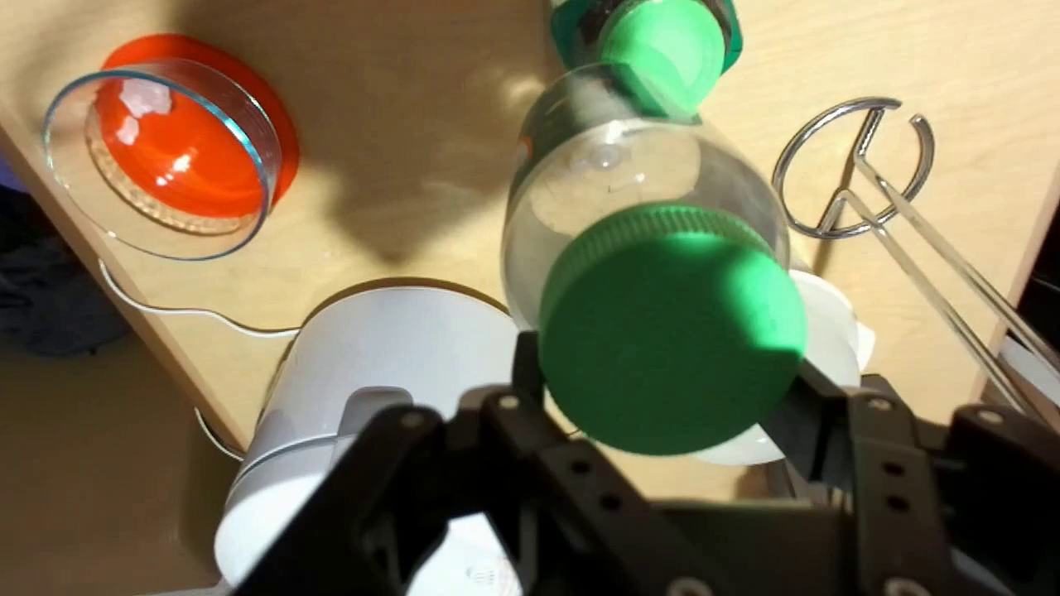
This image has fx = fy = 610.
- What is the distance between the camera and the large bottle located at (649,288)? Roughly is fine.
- ~12 cm
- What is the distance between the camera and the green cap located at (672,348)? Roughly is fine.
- ~13 cm
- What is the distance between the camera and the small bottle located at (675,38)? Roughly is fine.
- ~26 cm
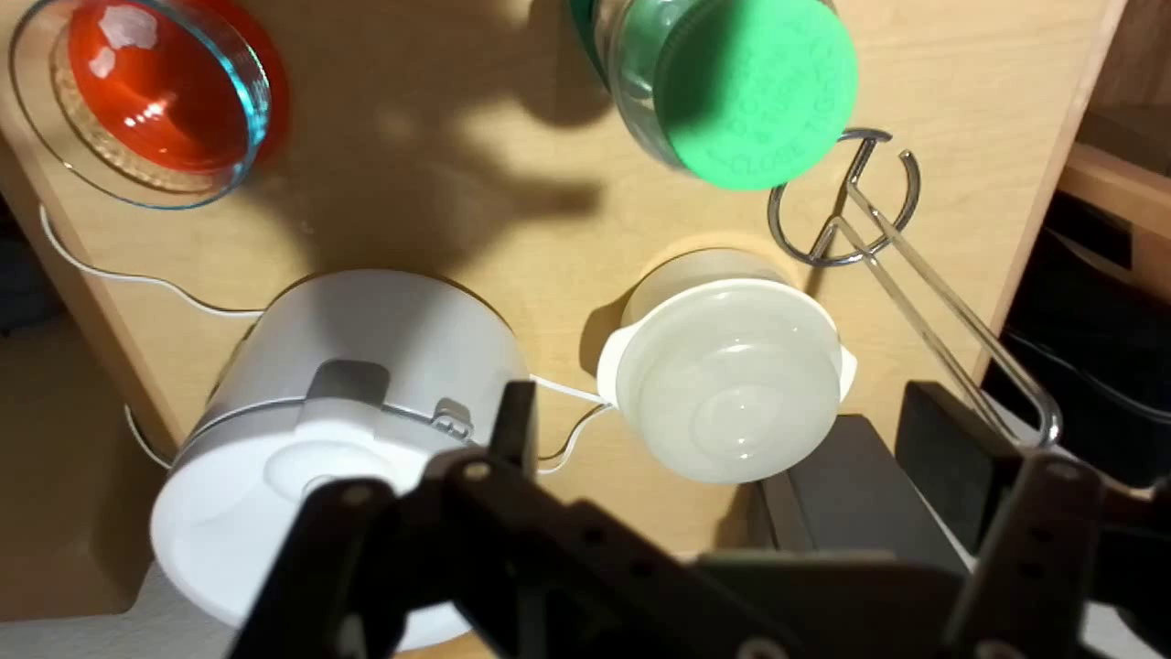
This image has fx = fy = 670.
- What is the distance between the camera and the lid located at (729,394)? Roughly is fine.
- ~56 cm
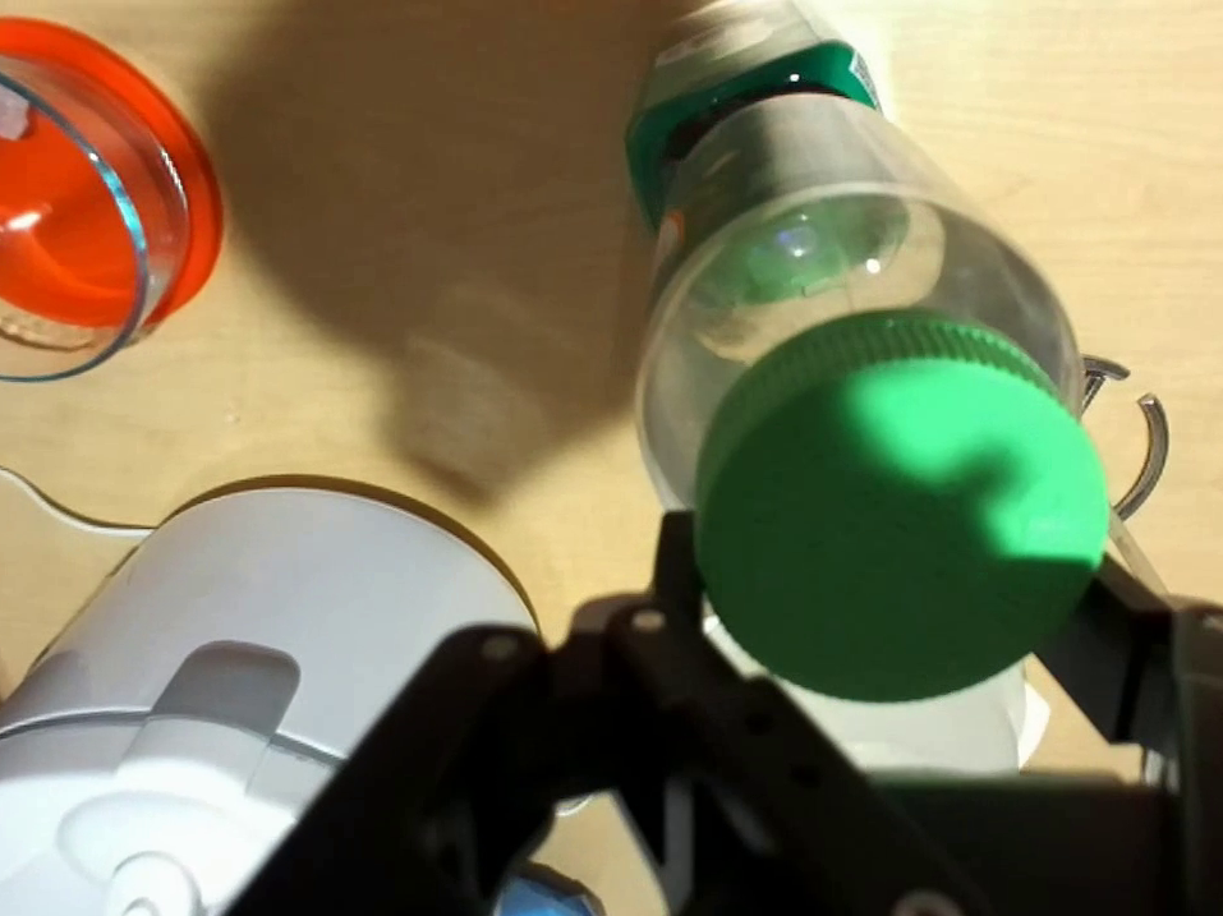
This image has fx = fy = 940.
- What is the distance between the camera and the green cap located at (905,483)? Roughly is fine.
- ~13 cm
